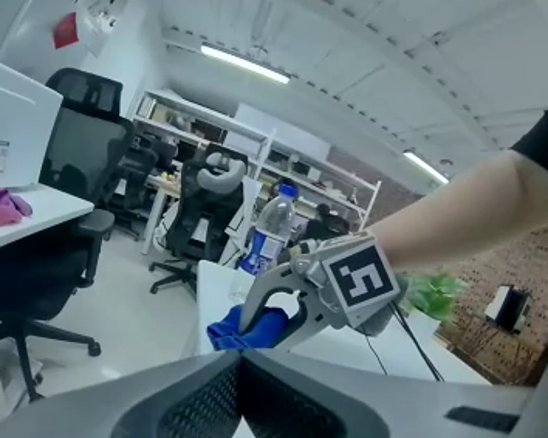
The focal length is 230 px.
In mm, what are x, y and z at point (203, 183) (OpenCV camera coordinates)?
(-440, -229, 1412)

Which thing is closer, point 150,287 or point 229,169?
point 229,169

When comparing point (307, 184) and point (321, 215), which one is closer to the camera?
point (321, 215)

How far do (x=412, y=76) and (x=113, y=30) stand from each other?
286.4cm

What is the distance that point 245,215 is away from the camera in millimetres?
1582

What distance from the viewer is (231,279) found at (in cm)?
52.4

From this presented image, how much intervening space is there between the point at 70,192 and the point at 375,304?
1051 mm

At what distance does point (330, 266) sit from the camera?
0.796 feet

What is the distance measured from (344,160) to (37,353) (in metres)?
5.066

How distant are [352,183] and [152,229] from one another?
334.0 cm

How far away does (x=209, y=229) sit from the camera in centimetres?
157.0

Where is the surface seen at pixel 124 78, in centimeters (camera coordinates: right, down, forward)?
(-170.2, -171.7, 217.2)

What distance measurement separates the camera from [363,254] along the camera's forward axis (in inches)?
9.13

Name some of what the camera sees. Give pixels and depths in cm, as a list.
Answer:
- cloth (242, 333): 27.6 cm

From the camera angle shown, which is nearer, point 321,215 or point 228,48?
point 321,215

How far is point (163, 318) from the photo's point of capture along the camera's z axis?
136.2cm

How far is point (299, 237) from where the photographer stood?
265.3 centimetres

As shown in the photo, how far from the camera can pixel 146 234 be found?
7.243 ft
